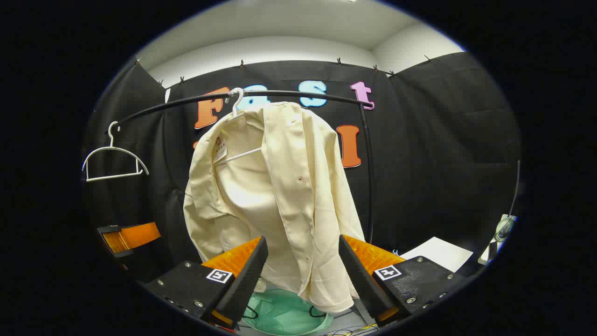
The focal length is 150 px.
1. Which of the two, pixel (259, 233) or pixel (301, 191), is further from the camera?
Pixel (259, 233).
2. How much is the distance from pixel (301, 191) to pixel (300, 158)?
2.3 inches.
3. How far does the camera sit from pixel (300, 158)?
9.3 inches.
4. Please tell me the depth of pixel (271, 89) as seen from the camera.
33.8 inches.
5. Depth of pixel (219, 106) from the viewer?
32.0 inches.
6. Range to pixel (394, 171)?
39.8 inches.
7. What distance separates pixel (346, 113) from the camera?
36.8 inches.
